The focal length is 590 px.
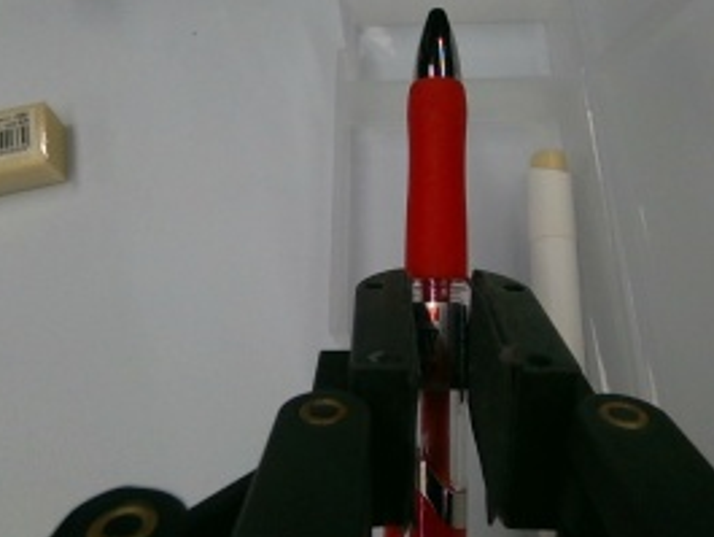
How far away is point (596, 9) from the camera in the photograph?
0.654 ft

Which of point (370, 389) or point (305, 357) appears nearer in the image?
point (370, 389)

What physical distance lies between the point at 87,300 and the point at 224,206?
0.156 ft

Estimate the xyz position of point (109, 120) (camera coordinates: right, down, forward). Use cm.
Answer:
(-8.1, -4.9, 19.5)

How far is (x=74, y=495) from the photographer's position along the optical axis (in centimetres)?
15.1

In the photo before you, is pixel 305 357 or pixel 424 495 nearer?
pixel 424 495

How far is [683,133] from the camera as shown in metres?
0.178

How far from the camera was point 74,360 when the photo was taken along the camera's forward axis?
0.540 feet

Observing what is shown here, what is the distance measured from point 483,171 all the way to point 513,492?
0.409 feet

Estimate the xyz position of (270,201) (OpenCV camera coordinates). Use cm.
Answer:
(-2.6, -2.0, 17.9)

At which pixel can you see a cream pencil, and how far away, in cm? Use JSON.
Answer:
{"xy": [553, 241], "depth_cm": 15.3}

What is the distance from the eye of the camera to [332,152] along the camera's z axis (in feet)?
0.605

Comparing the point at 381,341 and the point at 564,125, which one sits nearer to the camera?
the point at 381,341

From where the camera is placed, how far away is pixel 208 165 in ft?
0.609

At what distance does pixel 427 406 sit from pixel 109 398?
0.348 ft

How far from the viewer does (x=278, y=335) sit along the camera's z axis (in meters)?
0.163

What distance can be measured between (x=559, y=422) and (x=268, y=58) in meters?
0.169

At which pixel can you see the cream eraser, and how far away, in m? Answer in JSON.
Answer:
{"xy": [4, 149], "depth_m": 0.177}

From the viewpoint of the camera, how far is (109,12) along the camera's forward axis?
0.699 ft
